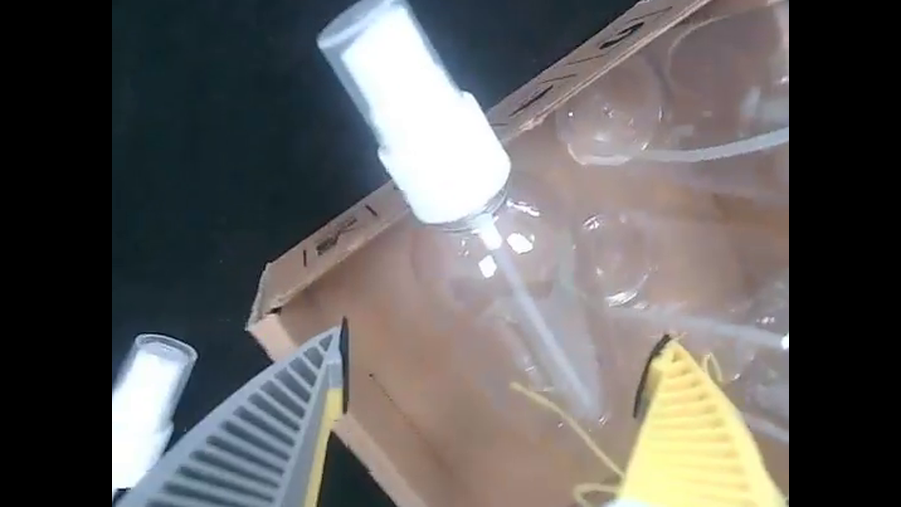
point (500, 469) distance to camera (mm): 214
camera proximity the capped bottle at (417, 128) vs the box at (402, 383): capped bottle
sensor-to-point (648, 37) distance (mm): 143
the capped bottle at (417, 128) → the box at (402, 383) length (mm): 113
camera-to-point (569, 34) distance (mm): 183
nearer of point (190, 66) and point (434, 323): point (190, 66)
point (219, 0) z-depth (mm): 159
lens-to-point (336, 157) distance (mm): 175
